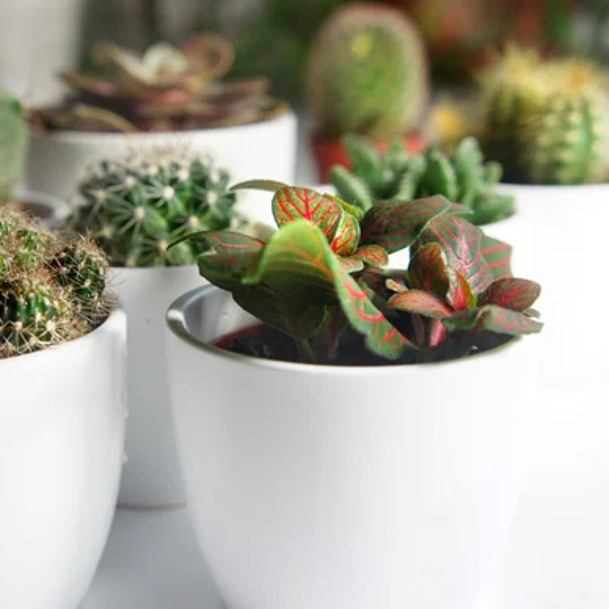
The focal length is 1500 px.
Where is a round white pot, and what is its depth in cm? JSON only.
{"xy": [222, 143], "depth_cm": 50.5}
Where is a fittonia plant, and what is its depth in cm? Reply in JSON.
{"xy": [361, 284], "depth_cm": 35.1}
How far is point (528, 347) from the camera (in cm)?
33.5
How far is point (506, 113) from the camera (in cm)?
55.7
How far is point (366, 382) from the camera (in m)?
0.32
